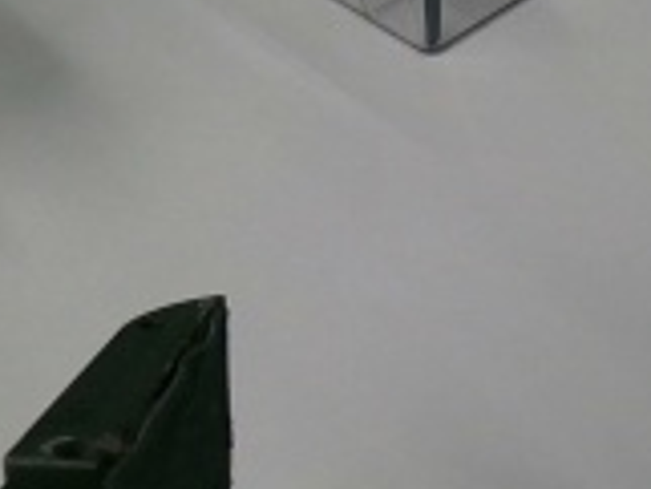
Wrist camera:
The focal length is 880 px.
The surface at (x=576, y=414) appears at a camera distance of 21 centimetres.
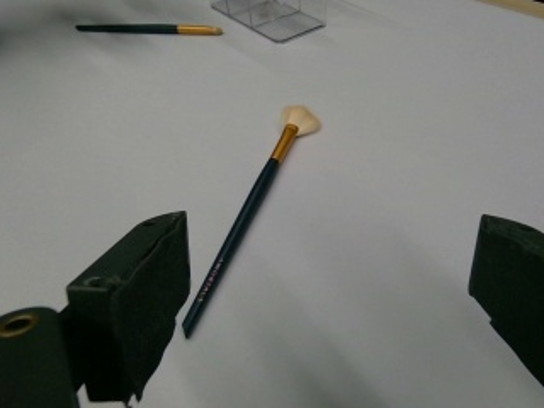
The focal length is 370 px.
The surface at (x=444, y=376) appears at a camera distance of 14 centimetres.
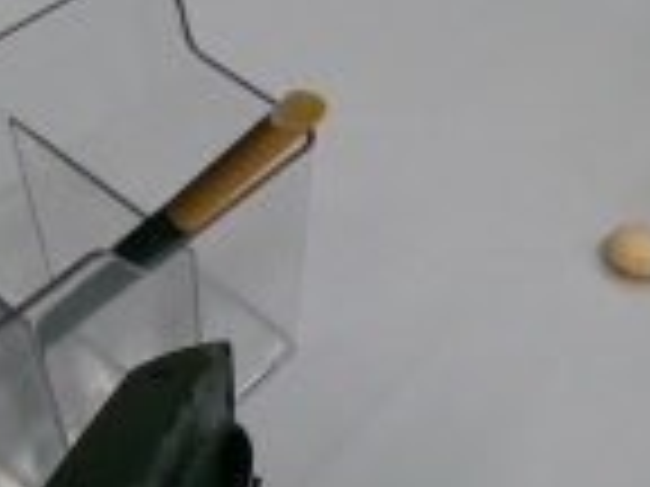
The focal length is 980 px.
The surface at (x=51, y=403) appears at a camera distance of 20 centimetres.
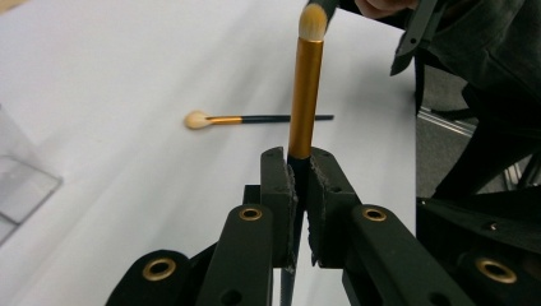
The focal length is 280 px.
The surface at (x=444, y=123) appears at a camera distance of 135 centimetres.
